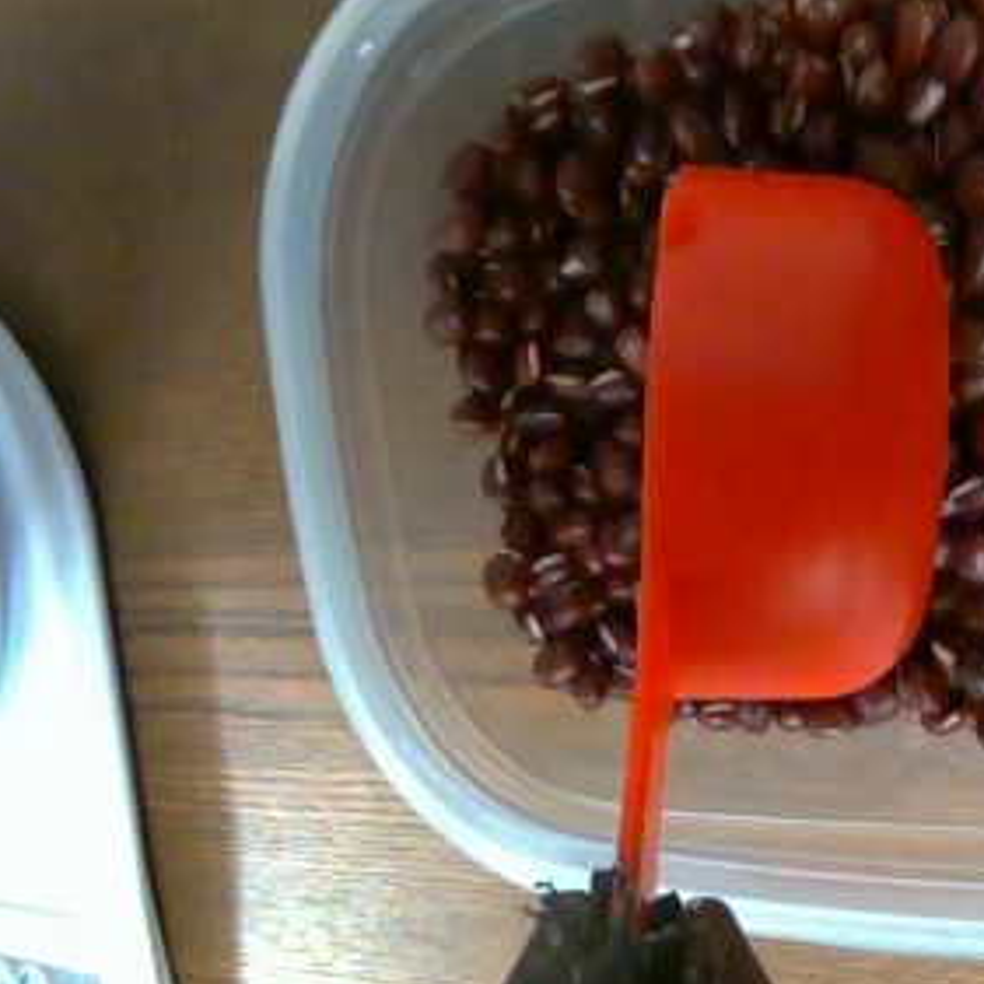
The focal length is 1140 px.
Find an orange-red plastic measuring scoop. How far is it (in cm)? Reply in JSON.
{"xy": [796, 351], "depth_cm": 10.4}
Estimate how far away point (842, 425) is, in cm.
10.4
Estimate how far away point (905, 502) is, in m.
0.106
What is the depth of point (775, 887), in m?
0.125
